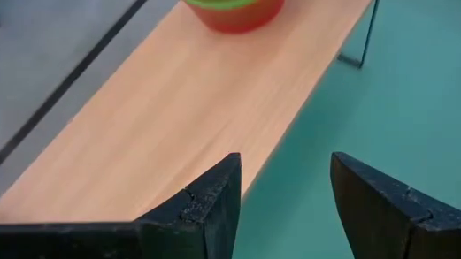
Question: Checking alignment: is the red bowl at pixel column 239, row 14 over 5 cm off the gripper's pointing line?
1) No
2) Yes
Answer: 2)

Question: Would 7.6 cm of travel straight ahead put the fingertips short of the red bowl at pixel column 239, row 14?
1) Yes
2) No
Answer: 1)

